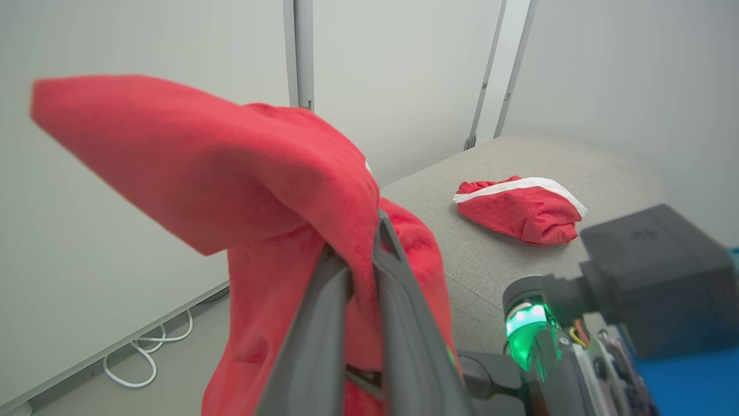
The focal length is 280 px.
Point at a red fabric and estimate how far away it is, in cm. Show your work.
Location: (532, 214)
Endpoints: (511, 235), (529, 188)
Span in the image = √((529 − 511)² + (235 − 188)²) = 50 px
True span ≈ 8.0 cm
Depth = focal length × true span ÷ span in the image = 280 × 8.0 ÷ 50 = 44.8 cm
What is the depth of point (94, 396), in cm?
54.4
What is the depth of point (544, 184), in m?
0.45
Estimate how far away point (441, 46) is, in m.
1.04
